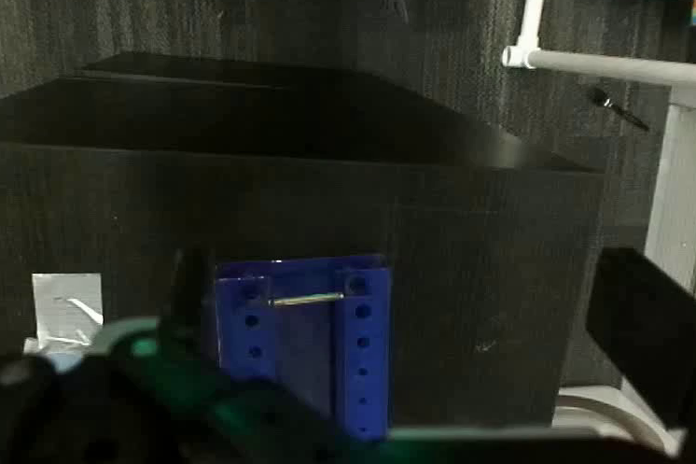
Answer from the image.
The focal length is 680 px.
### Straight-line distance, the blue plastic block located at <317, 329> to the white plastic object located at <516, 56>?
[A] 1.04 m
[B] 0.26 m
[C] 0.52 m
[A] 1.04 m

